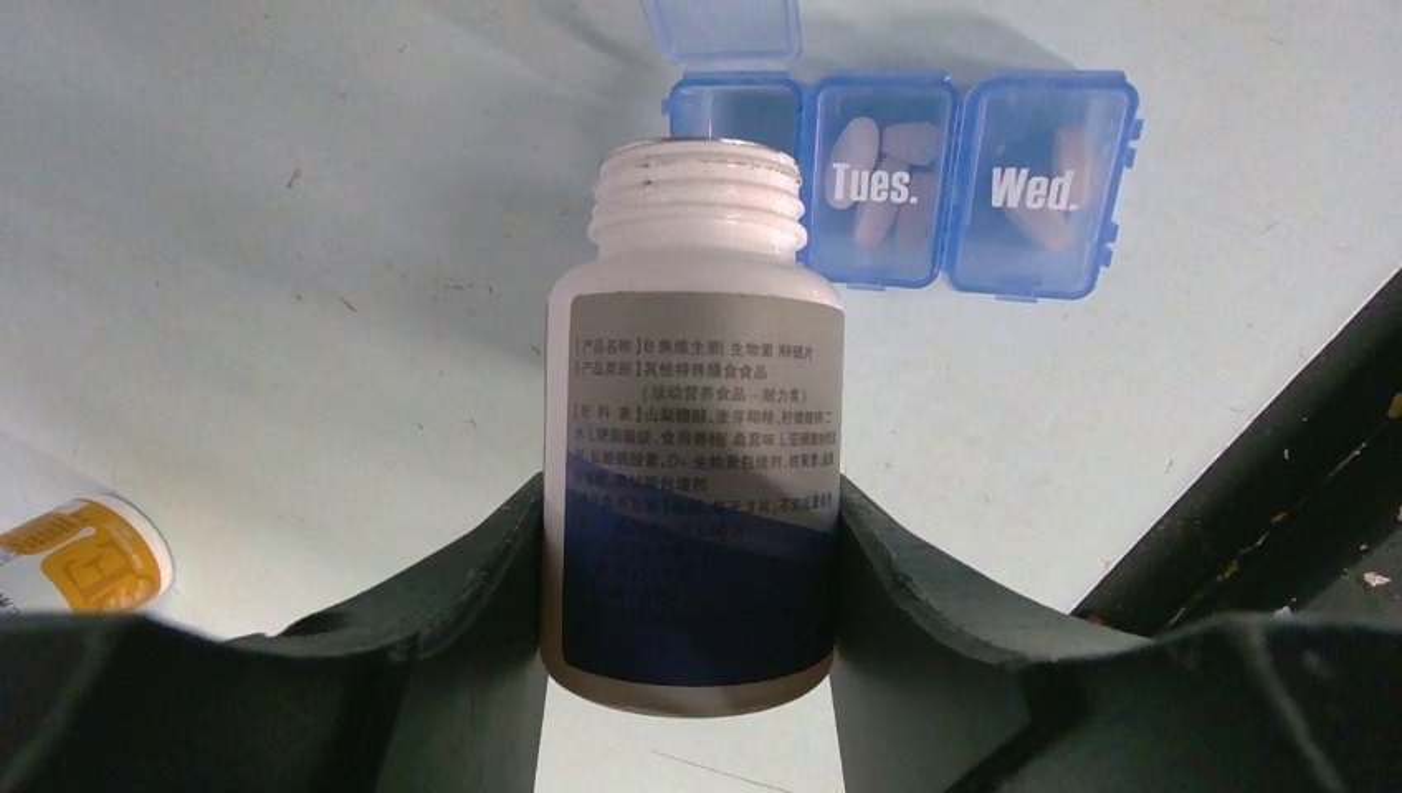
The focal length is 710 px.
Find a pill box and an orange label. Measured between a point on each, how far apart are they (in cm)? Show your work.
Pill box: at (961, 182), depth ≈ 13.4 cm
Orange label: at (100, 569), depth ≈ 26.3 cm
Difference in the image plane ≈ 29.4 cm
Depth difference = 26.3 - 13.4 = 12.9 cm
Total distance = √(difference in the image plane² + depth difference²) = √(29.4² + 12.9²) = 32.1 cm
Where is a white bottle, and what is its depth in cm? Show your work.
Location: (693, 334)
Edges: (686, 715), (700, 142)
Size in pixels = √((700 - 686)² + (715 - 142)²) = 573 px
Physical size ≈ 8.2 cm
Depth = focal length · physical size / size in pixels = 710 · 8.2 / 573 = 10.2 cm
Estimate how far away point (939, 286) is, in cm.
16.2
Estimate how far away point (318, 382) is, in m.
0.228
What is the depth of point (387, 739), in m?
0.061
